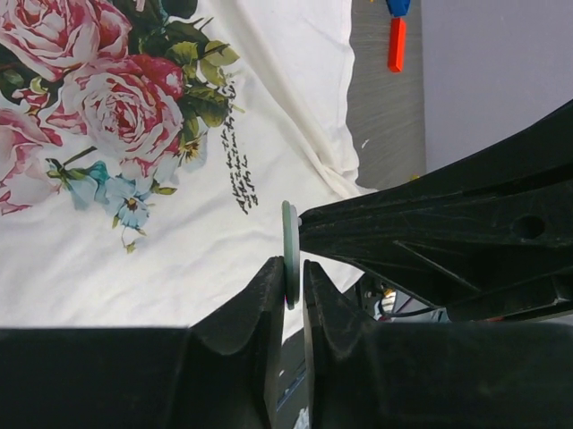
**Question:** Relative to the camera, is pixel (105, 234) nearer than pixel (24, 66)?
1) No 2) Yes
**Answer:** 1)

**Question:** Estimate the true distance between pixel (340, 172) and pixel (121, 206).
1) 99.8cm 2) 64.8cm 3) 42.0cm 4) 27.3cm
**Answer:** 4)

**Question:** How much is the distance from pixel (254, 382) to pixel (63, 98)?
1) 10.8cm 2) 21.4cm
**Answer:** 2)

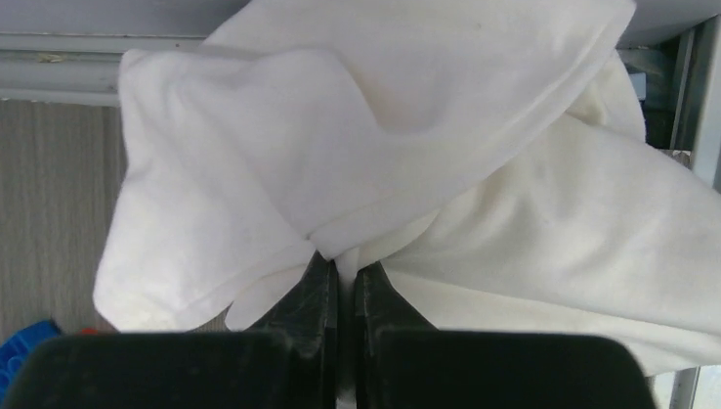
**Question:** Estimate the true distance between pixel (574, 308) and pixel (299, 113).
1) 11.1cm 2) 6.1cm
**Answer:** 1)

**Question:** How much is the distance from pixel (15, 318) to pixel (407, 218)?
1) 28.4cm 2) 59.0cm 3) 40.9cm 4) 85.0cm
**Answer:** 1)

